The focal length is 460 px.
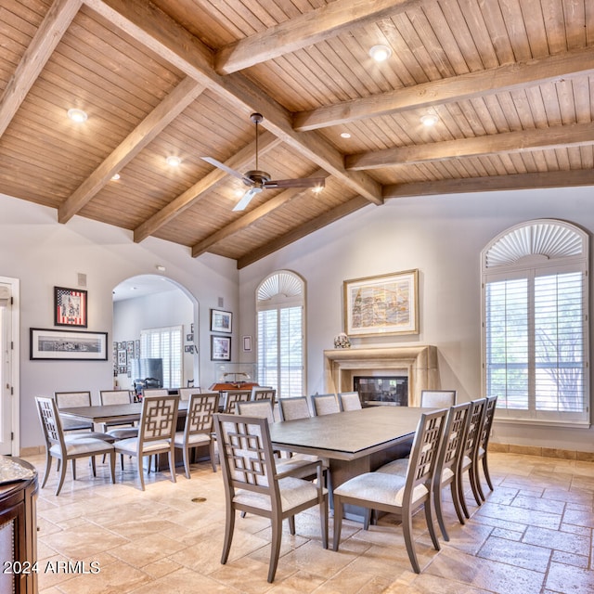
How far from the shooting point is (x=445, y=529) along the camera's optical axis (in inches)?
128

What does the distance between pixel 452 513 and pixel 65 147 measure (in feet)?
18.4

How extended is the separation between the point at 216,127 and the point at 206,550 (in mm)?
4495

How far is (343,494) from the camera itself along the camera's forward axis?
2.99 metres

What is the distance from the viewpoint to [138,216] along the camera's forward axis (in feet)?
24.0

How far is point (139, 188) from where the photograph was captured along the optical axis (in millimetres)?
6570

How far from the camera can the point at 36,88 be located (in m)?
4.51

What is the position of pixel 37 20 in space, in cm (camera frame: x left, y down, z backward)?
(217, -231, -386)

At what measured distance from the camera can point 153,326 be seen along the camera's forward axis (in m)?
12.1

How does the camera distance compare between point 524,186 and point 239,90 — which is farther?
point 524,186

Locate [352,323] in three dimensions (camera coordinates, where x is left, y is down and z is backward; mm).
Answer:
(-938, 449, -7844)

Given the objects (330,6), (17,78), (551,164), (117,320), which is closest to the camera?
(330,6)

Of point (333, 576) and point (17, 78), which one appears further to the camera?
point (17, 78)

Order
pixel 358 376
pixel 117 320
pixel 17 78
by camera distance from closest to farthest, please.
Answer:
1. pixel 17 78
2. pixel 358 376
3. pixel 117 320

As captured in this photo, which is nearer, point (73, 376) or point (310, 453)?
point (310, 453)

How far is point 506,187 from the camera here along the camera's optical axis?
253 inches

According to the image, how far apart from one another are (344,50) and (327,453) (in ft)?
11.0

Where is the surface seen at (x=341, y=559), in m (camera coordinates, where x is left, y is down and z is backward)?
(-0.28, 1.66, -2.93)

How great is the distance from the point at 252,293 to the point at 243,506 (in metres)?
6.61

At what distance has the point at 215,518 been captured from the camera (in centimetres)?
371

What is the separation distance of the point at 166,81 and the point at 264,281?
16.0ft

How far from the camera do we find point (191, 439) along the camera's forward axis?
516 cm

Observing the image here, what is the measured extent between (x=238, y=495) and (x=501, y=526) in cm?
206
